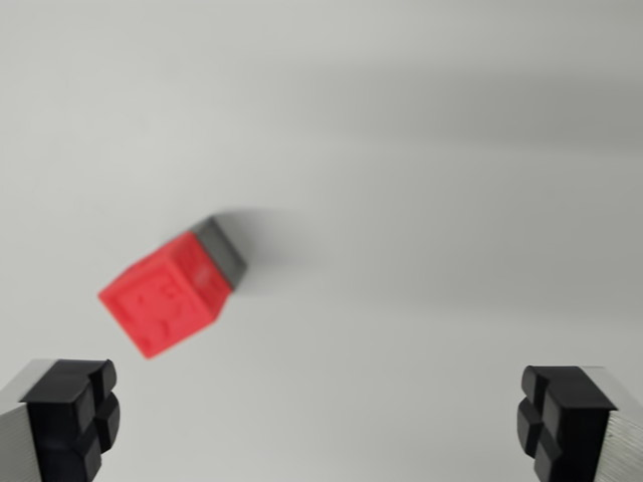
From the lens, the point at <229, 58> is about 38.3 cm away.
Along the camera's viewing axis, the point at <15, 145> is 40.6 cm out.
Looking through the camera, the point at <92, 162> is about 40.8 cm away.
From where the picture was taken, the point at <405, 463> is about 47.3 cm away.
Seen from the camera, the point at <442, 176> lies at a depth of 40.2 cm.
